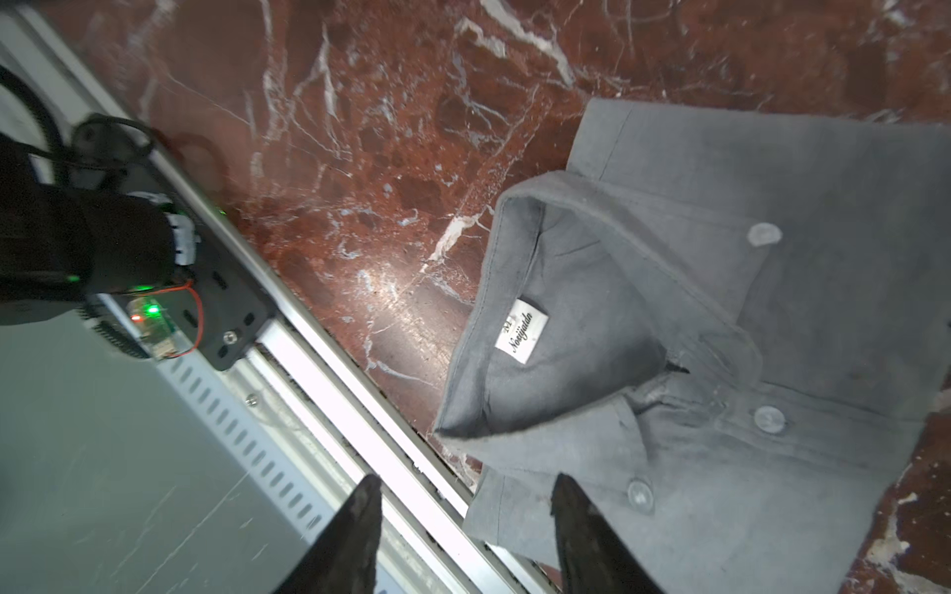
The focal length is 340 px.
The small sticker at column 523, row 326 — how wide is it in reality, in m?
0.022 m.
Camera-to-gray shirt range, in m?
0.158 m.
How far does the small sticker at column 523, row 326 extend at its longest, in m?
0.031 m.
